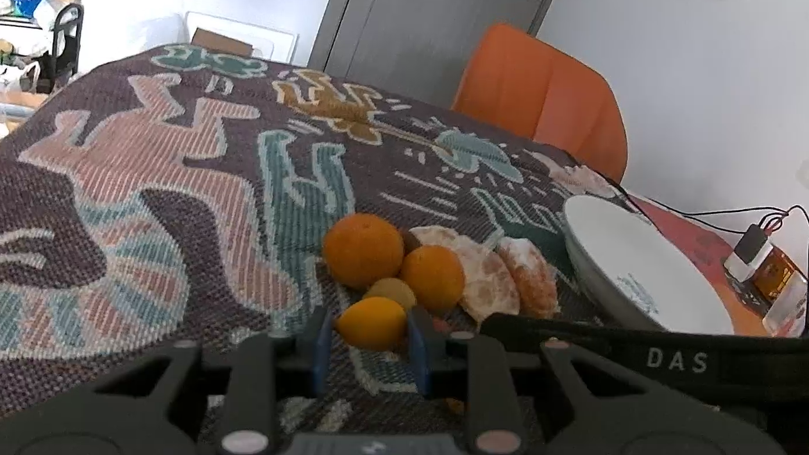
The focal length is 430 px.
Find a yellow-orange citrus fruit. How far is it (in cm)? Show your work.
Pixel: (363, 249)
Edge pixels: (328, 265), (399, 232)
Span in the image = √((399 − 328)² + (265 − 232)²) = 78 px
True span ≈ 4.1 cm
Depth = focal length × true span / span in the image = 430 × 4.1 / 78 = 22.6 cm
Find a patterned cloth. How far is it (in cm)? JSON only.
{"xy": [169, 199], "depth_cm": 22.8}
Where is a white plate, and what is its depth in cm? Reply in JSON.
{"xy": [627, 267], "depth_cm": 36.8}
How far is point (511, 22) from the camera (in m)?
1.685
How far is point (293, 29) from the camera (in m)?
1.585
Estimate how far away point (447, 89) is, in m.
1.823
